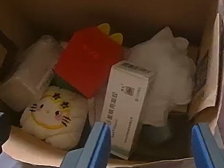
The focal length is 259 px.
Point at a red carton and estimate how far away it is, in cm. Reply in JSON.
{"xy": [88, 62], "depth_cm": 24.0}
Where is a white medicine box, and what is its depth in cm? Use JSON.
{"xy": [128, 106], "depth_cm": 23.1}
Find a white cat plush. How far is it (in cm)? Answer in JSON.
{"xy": [54, 116], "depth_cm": 25.0}
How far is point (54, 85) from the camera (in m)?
0.280
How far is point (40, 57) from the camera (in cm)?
27.2
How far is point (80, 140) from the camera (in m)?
0.263
